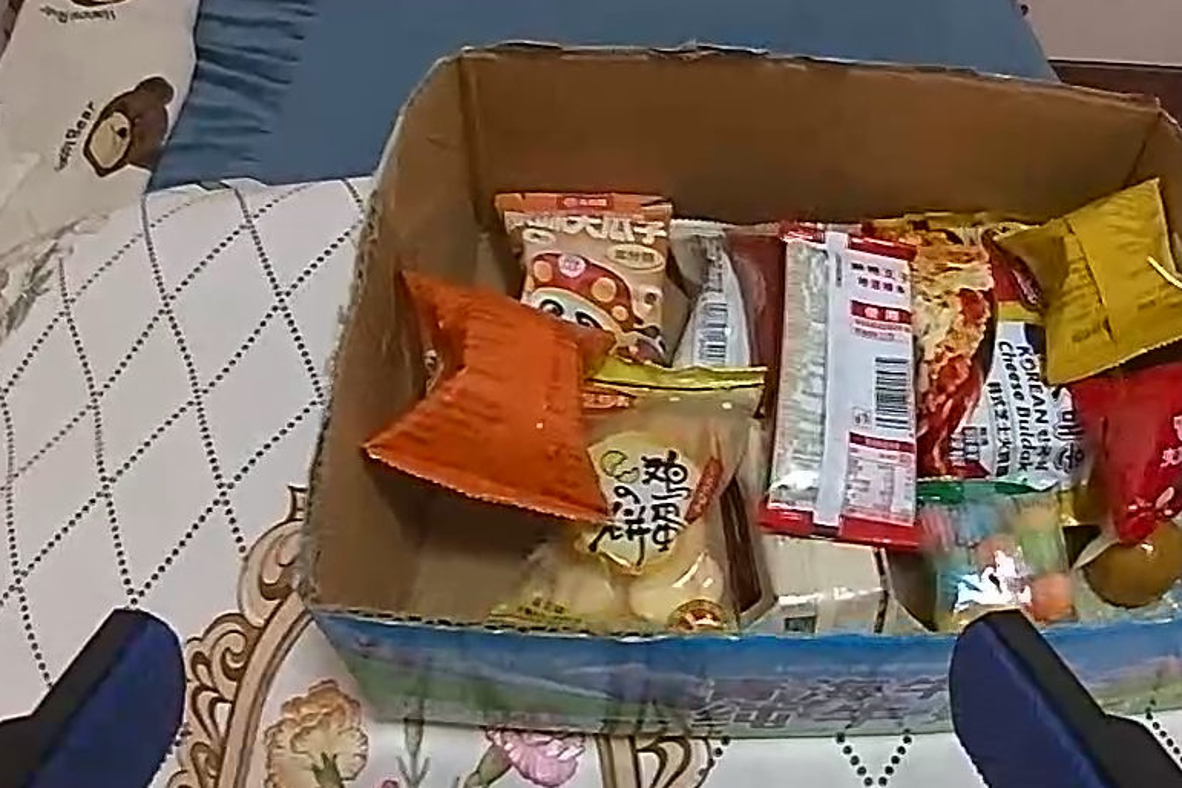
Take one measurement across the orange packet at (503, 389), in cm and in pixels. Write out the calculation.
Physical span ~ 6.8 cm
Endpoints: (476, 501), (524, 306)
Apparent span = sqrt((524 - 476)**2 + (501 - 306)**2) = 201 px
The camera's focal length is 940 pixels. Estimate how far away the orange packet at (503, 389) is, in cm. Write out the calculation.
Depth = focal length * physical span / apparent span = 940 * 6.8 / 201 = 31.8 cm
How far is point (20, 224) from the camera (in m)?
1.010
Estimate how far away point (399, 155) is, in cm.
34.7
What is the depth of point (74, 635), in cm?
35.3
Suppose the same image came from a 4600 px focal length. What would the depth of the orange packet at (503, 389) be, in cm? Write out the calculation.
Depth = focal length * physical span / apparent span = 4600 * 6.8 / 201 = 155.6 cm
